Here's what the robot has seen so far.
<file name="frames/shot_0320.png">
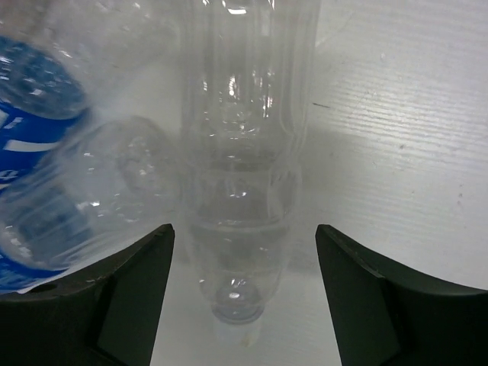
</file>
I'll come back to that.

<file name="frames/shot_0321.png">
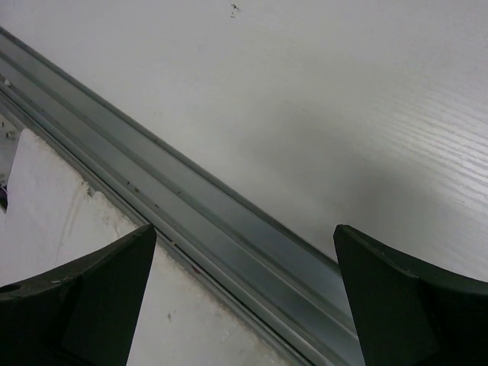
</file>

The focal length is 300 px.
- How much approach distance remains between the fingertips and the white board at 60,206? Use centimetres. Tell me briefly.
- Still 11.8 cm.
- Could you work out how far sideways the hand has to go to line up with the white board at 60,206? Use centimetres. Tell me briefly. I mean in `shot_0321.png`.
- Approximately 20.1 cm left.
